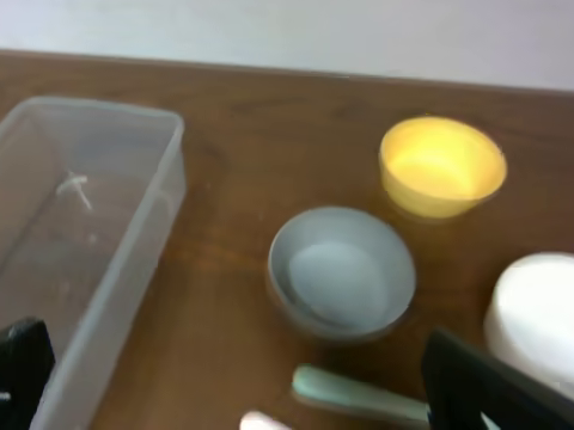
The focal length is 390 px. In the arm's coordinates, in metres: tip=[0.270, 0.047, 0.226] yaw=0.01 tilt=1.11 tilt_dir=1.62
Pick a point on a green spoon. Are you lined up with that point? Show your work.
Green spoon: pixel (354, 394)
Going straight down, the gripper lands: below the image
Gap right in the image ≈ 0.074 m
Gap up in the image ≈ 0.047 m
Image right, in the arm's axes = (cos(yaw), sin(yaw)) = (cos(0.01), sin(0.01)) = (1.000, 0.010)
Image up, in the arm's axes = (-sin(yaw), cos(yaw)) = (-0.010, 1.000)
Move = gap right * image right + gap up * image up = 0.074 * (1.000, 0.010) + 0.047 * (-0.010, 1.000) = (0.074, 0.048) m
Goal = tip + move = (0.270, 0.047) + (0.074, 0.048) = (0.344, 0.095) m
Distance to move = sqrt(0.074^2 + 0.048^2) = 0.088 m
Lined up (within 0.02 m)? 0.088 >= 0.02, so no
